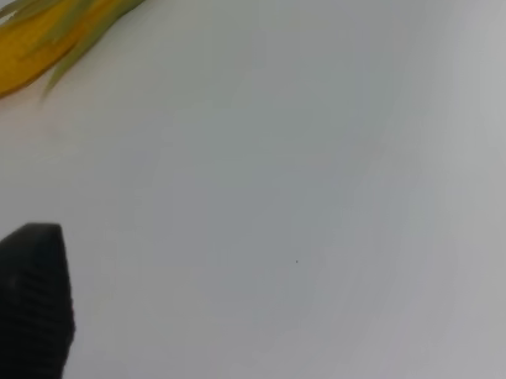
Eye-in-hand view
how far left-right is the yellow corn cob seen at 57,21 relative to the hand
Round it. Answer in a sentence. Measured left/right from the fingertips, the yellow corn cob seen at 57,21 sits 7in left.
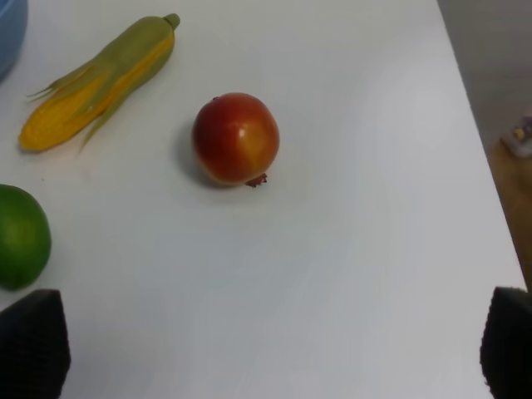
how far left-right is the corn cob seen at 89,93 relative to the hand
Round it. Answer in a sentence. Measured left/right from the fingertips, the corn cob seen at 89,93 sits 6in left.
